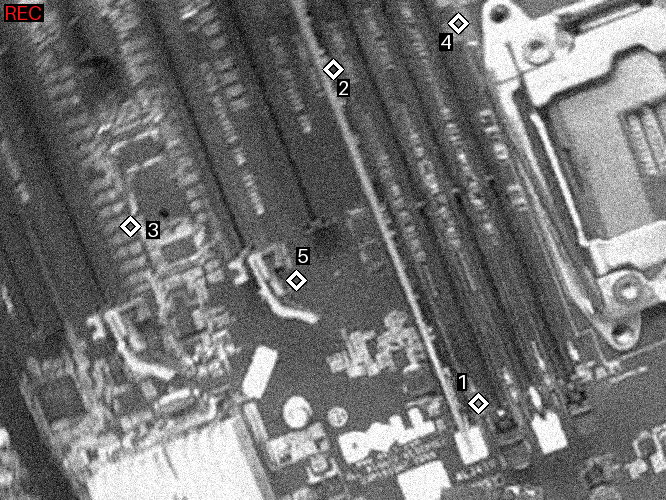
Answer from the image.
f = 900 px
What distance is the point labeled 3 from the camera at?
That's 26.0 cm.

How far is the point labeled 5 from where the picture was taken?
25.5 cm from the camera.

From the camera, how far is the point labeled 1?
The camera is 24.6 cm from the point labeled 1.

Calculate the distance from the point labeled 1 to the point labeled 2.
I'd say 10.1 cm.

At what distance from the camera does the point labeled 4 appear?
That's 24.4 cm.

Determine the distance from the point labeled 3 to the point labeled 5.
Just about 4.9 cm.

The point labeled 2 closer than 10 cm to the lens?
nope

